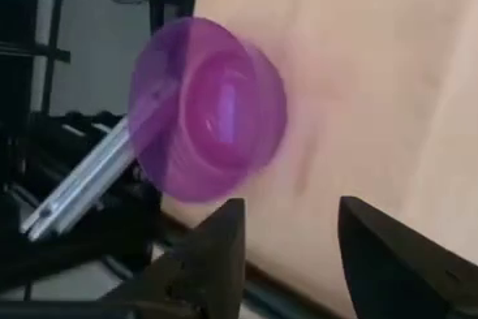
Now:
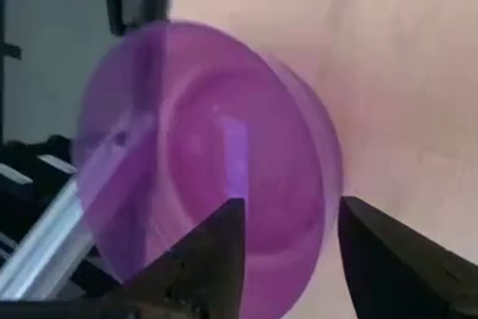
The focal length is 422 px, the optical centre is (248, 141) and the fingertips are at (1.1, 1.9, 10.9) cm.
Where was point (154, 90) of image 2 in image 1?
[180, 65]
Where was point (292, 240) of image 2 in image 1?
[254, 159]
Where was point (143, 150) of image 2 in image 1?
[170, 103]
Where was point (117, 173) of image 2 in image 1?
[152, 116]
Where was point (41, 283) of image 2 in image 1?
[87, 190]
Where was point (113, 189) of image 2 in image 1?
[150, 125]
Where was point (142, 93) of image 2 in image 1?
[172, 66]
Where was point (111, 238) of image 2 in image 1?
[146, 153]
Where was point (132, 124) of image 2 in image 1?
[163, 87]
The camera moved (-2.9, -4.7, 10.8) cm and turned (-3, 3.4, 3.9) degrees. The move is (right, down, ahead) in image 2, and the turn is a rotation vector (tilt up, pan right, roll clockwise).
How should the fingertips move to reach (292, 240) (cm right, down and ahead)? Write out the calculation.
Match in image 1: (254, 159)
Lens distortion: small
Corrected for the turn = (254, 159) rotated by (3, -3.4, -3.9) degrees = (229, 137)
Parallax in y = 137 - 240 = -103 px
Pixels from centre = 137 - 141 = -4 px
Depth = (focal length * move down - pixels from centre * move ahead) / parallax = (422 * (-4.7) - (-4) * 10.8) / (-103) = (-1983.4 - (-43.2)) / (-103) = -1940.2 / (-103) = 18.8 cm
Right of the camera = (x - centre x) * depth / focal length = (292 - 248) * 18.8 / 422 = 2.0 cm
Down from the camera = (y - centre y) * depth / focal length = (240 - 141) * 18.8 / 422 = 4.4 cm
Offset = (right, down, depth) - fingertips = (2.0, 4.4, 18.8) - (1.1, 1.9, 10.9) = (0.9, 2.5, 7.9) cm
Would closing now pinch that exact spot? no
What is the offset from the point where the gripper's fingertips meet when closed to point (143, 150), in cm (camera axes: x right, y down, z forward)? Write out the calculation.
Match in image 1: (170, 103)
Lens distortion: small
Corrected for the turn = (170, 103) rotated by (3, -3.4, -3.9) degrees = (140, 86)
Parallax in y = 86 - 150 = -64 px
Pixels from centre = 86 - 141 = -55 px
Depth = (focal length * move down - pixels from centre * move ahead) / parallax = (422 * (-4.7) - (-55) * 10.8) / (-64) = (-1983.4 - (-594)) / (-64) = -1389.4 / (-64) = 21.7 cm
Right of the camera = (x - centre x) * depth / focal length = (143 - 248) * 21.7 / 422 = -5.4 cm
Down from the camera = (y - centre y) * depth / focal length = (150 - 141) * 21.7 / 422 = 0.5 cm
Offset = (right, down, depth) - fingertips = (-5.4, 0.5, 21.7) - (1.1, 1.9, 10.9) = (-6.5, -1.4, 10.8) cm
Would closing now pinch that exact spot? no
